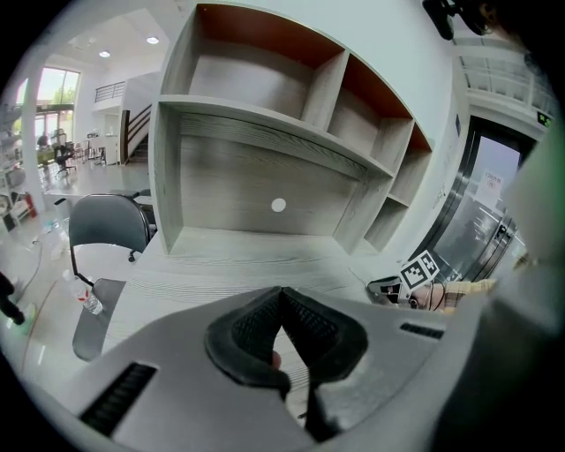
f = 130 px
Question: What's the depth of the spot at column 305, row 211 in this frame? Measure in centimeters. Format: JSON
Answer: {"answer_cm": 49.0}

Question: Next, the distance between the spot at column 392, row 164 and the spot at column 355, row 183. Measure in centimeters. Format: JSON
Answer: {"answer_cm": 15.7}

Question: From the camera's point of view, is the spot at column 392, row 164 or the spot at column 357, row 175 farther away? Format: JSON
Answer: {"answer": "spot at column 357, row 175"}

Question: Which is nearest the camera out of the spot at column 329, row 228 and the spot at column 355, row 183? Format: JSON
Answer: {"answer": "spot at column 355, row 183"}

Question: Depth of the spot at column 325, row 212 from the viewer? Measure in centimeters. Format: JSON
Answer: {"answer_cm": 51.8}

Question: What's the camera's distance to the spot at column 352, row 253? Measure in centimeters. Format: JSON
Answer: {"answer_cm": 49.9}

